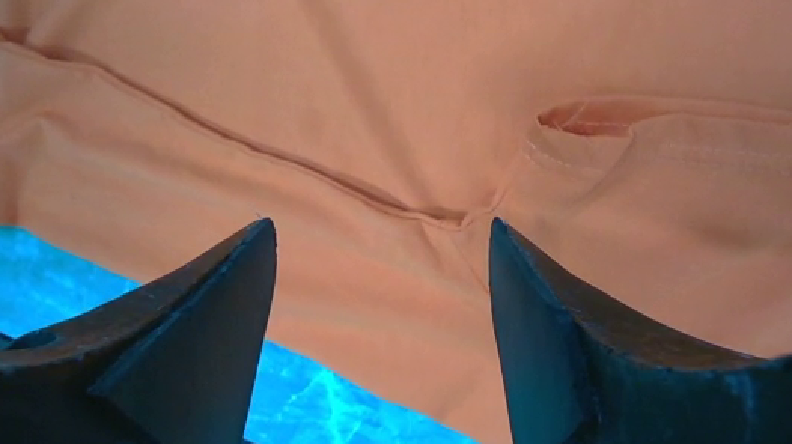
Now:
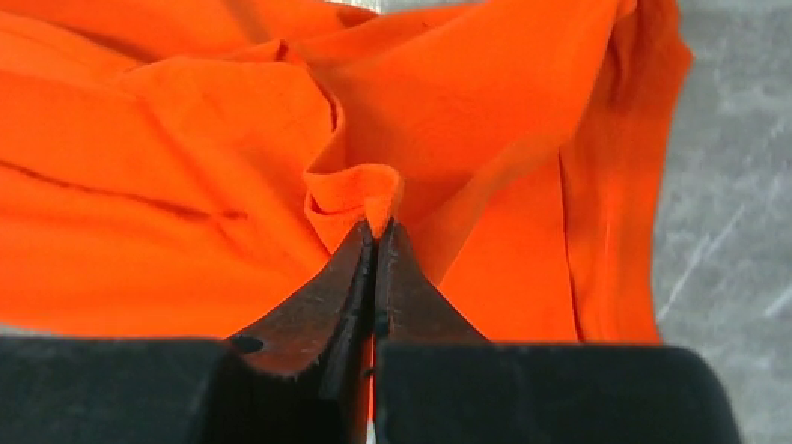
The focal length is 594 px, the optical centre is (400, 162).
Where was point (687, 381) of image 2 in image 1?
on the gripper
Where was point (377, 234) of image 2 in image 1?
on the gripper
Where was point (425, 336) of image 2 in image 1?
on the gripper
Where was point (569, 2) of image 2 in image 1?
out of view
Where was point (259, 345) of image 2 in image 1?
on the gripper
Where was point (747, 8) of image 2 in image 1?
out of view
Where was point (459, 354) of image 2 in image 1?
on the gripper
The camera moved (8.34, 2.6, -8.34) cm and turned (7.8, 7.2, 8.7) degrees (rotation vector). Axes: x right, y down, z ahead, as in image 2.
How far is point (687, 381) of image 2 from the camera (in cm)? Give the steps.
In image 1: it moves with the camera, so can't triangulate
Estimated depth ≈ 3.2 cm
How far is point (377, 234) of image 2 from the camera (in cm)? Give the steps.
In image 1: it moves with the camera, so can't triangulate
Estimated depth ≈ 13.5 cm
